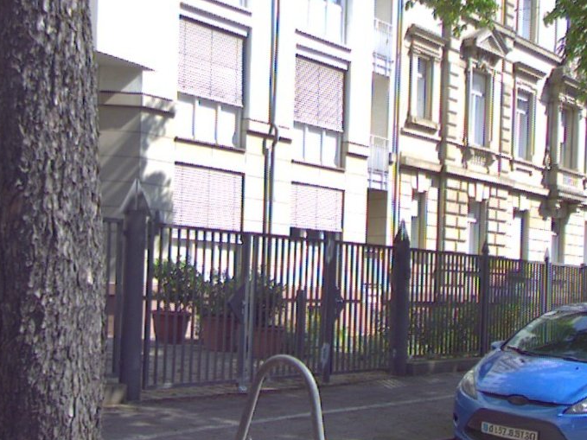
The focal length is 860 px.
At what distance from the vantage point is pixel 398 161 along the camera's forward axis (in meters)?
24.1

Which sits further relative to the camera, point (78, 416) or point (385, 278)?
point (385, 278)

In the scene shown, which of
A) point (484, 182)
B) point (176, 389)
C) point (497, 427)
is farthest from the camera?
point (484, 182)

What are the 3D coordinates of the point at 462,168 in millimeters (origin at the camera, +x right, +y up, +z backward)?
(4901, 1396, -26205)

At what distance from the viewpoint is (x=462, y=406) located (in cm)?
787

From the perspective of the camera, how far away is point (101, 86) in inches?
158

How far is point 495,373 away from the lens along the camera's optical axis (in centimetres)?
773

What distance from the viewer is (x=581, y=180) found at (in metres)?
32.5

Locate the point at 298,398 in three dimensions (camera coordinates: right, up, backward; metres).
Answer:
(0.06, -2.06, -10.23)

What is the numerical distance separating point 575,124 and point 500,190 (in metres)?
6.39

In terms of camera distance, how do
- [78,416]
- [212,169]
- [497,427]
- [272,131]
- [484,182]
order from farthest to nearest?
[484,182] > [272,131] > [212,169] > [78,416] > [497,427]

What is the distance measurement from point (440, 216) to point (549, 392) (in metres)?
18.7

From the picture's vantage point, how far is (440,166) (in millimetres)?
25538

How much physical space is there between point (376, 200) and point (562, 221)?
1155 cm

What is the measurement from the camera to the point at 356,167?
22.6 meters

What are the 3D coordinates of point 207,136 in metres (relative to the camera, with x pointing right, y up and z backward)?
(-1.90, 1.75, -18.79)

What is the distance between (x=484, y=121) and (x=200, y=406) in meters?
20.7

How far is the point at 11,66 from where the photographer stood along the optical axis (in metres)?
3.69

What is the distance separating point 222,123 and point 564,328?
35.9 feet

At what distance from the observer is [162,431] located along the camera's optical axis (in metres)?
7.59

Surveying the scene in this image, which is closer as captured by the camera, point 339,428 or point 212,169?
point 339,428

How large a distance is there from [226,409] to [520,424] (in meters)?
3.07

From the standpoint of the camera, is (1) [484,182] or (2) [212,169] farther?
(1) [484,182]
